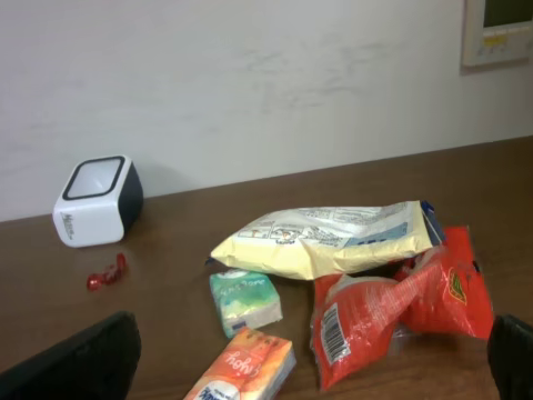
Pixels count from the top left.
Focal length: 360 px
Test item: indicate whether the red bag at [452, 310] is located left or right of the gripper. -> Pretty sure it's right.
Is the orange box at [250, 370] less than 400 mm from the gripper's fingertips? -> yes
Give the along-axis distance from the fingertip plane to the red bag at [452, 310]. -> 126 mm in the pointing direction.
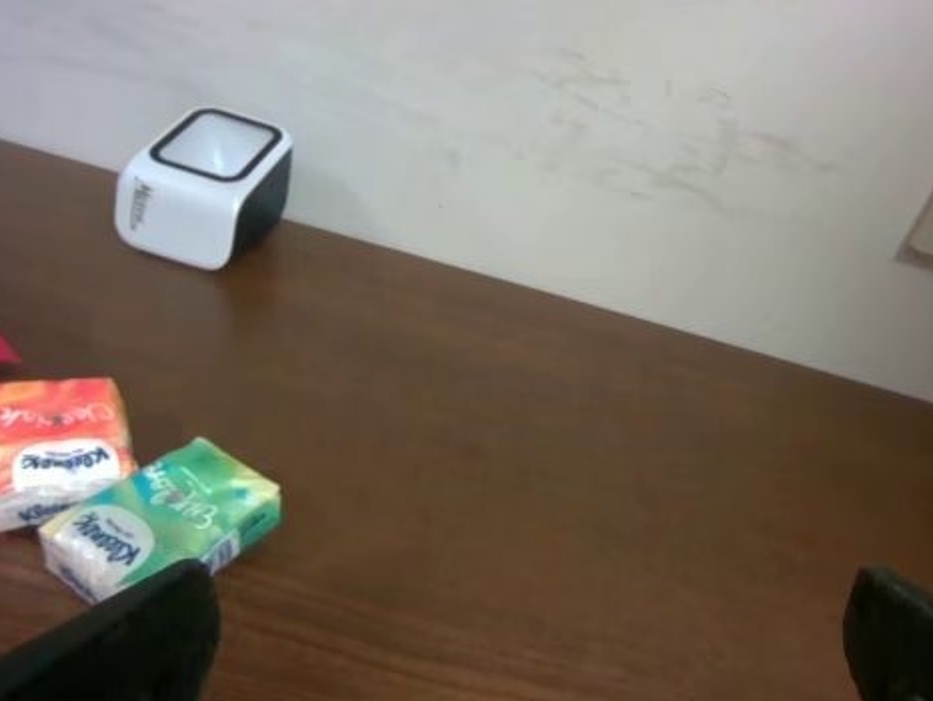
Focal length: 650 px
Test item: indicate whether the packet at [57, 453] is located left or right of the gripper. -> Pretty sure it's left.
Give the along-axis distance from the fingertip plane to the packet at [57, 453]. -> 155 mm in the pointing direction.
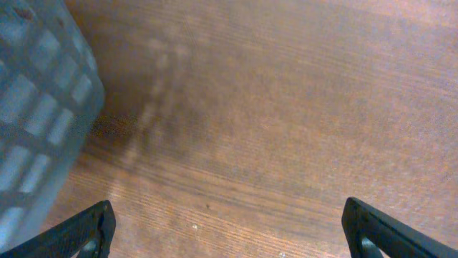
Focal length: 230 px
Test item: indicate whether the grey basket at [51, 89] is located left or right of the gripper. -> Pretty sure it's left.
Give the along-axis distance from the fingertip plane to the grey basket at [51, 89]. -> 86 mm in the pointing direction.
